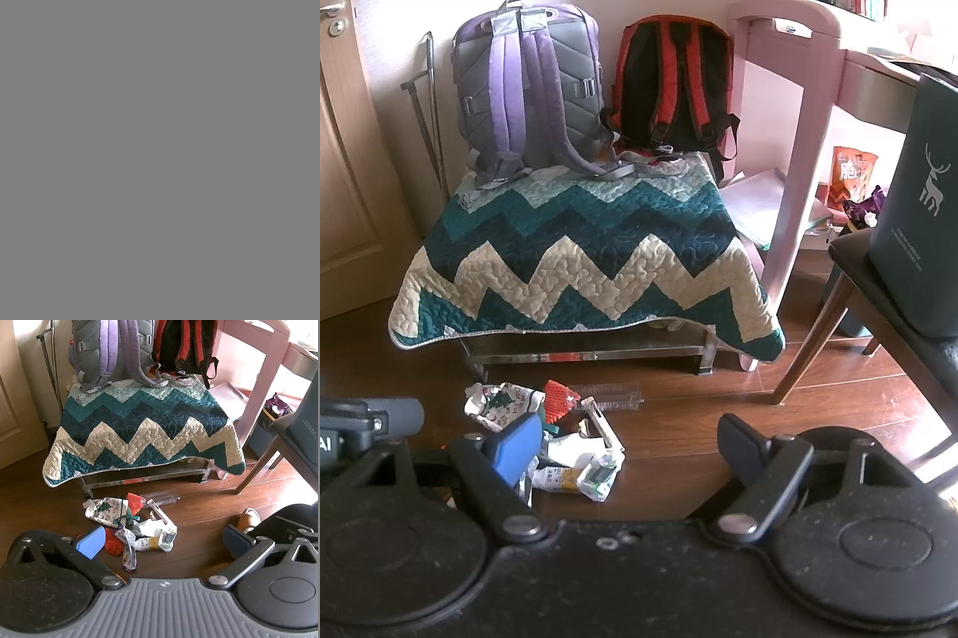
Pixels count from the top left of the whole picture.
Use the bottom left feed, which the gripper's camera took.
Looking at this photo, is the teal-and-cream zigzag quilt located at (142, 428) farther from the camera than the crumpled printed paper bag located at (105, 509)?
nope
Looking at this photo, is the surface at (94, 346) farther from the camera than the dark wooden floor located at (203, 515)?
nope
Looking at this photo, is the surface at (204, 515) farther from the camera than the surface at (115, 416)?
yep
For this image, determine the depth of the surface at (166, 357). In metres, please. No need to be exact.
0.70
How far is the surface at (191, 363) from where the picture was taken in metres? No need to be exact.
0.74
Range to the surface at (35, 408) in metres? No need to be exact.
0.77
